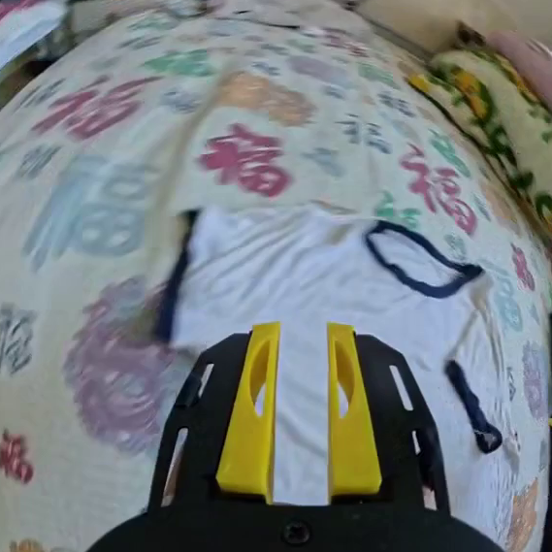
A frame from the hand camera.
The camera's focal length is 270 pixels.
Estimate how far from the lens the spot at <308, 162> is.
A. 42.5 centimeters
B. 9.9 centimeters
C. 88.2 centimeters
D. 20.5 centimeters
A. 42.5 centimeters

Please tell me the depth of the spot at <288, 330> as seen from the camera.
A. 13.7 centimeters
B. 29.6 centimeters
B. 29.6 centimeters

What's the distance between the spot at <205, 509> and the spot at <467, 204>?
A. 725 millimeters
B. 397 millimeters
A. 725 millimeters

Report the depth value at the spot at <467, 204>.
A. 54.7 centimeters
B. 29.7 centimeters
A. 54.7 centimeters

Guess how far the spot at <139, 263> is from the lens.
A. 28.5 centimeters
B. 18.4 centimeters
A. 28.5 centimeters

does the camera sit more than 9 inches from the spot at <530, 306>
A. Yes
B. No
A. Yes

